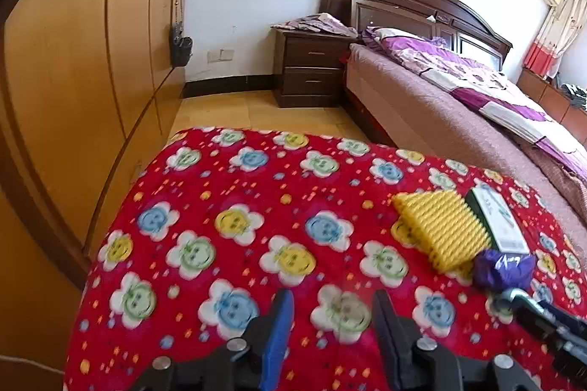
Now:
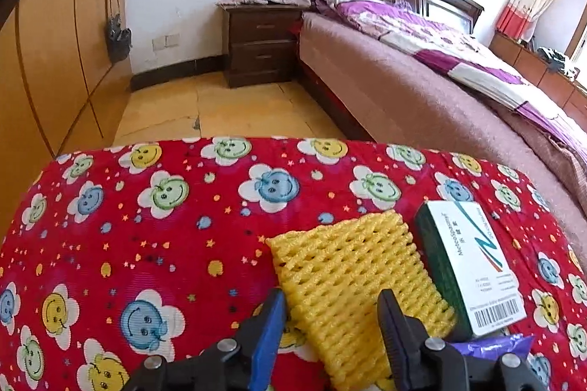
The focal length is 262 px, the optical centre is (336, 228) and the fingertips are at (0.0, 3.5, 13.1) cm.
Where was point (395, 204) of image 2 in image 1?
[453, 189]
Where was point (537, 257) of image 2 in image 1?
[539, 234]
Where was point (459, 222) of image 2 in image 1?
[489, 200]
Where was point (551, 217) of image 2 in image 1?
[551, 216]
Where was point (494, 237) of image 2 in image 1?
[510, 214]
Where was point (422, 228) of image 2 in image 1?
[470, 202]
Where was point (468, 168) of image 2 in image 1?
[494, 178]
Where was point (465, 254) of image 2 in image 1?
[493, 215]
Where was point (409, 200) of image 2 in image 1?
[460, 189]
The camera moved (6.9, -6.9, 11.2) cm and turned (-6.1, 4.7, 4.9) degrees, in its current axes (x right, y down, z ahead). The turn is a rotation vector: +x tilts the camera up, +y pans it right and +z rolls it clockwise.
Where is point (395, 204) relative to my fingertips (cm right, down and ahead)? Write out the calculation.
Same point in image 1: (453, 189)
Lens distortion: too large to triangulate
Depth by eye ≈ 17.7 cm
Right of the camera = (x - centre x) · depth / focal length = (395 - 336) · 17.7 / 262 = 4.0 cm
Down from the camera = (y - centre y) · depth / focal length = (204 - 228) · 17.7 / 262 = -1.6 cm
Offset = (right, down, depth) - fingertips = (4.0, -1.6, 17.7) - (0.0, 3.5, 13.1) = (4.0, -5.1, 4.6) cm
Between the fingers? no
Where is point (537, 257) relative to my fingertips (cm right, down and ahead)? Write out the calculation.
Same point in image 1: (539, 234)
Lens distortion: too large to triangulate
Depth by eye ≈ 17.8 cm
Right of the camera ≈ 17.6 cm
Down from the camera ≈ 2.6 cm
Offset = (right, down, depth) - fingertips = (17.6, 2.6, 17.8) - (0.0, 3.5, 13.1) = (17.6, -0.9, 4.7) cm
Between the fingers? no
